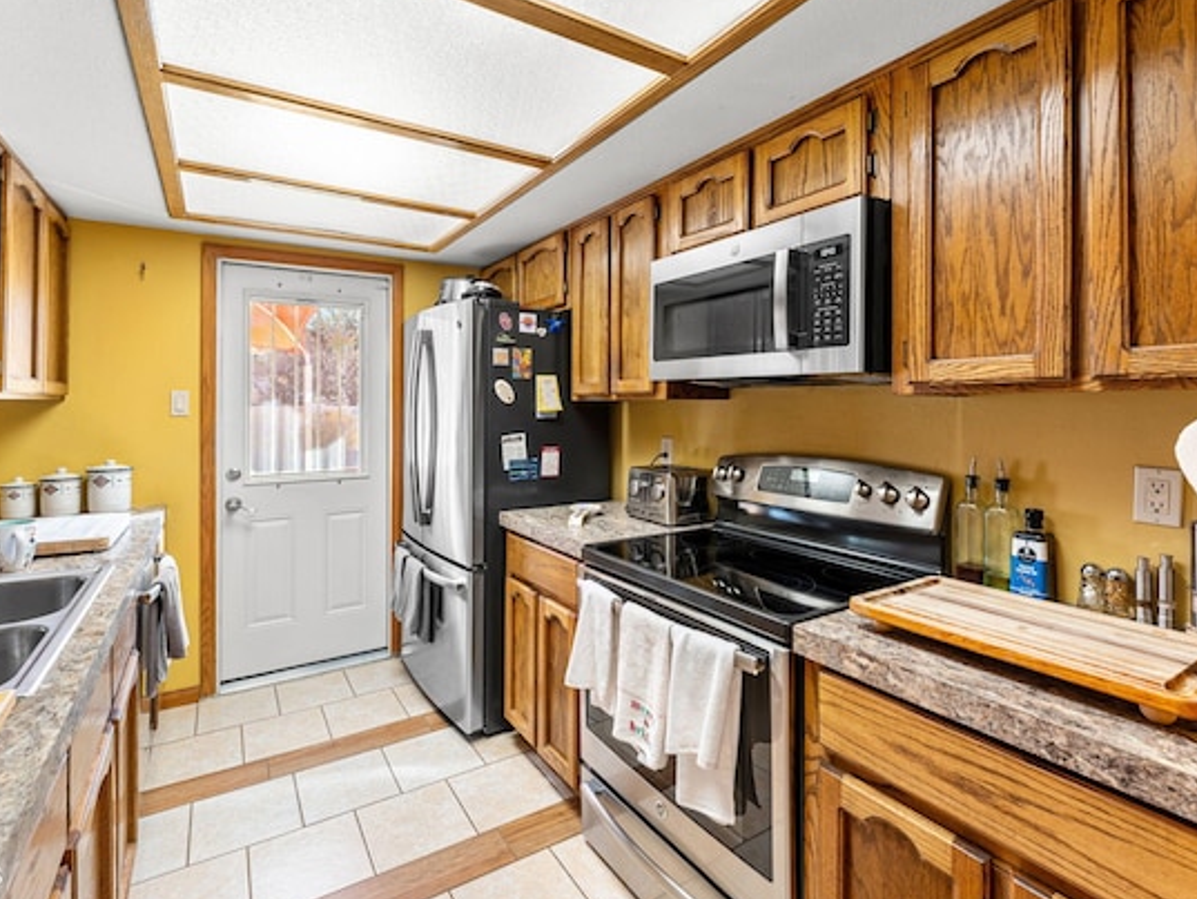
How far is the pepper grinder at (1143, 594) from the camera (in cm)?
123.4
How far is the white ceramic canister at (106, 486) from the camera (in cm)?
246.3
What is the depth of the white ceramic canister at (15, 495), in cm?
232.5
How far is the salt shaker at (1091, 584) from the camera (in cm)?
130.4
